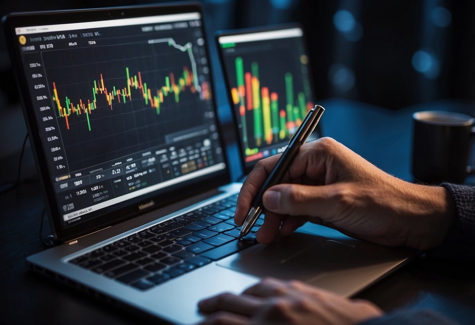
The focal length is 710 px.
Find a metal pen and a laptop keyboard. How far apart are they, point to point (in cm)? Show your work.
Metal pen: pixel (282, 165), depth ≈ 66.5 cm
Laptop keyboard: pixel (171, 247), depth ≈ 63.3 cm
Offset across the image ≈ 12.5 cm
Depth offset = 66.5 - 63.3 = 3.2 cm
Distance = √(offset across the image² + depth offset²) = √(12.5² + 3.2²) = 12.9 cm
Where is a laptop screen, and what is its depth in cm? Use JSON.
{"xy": [121, 109], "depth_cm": 69.9}
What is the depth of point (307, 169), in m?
0.671
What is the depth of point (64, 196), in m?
0.644
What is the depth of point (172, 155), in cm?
74.5
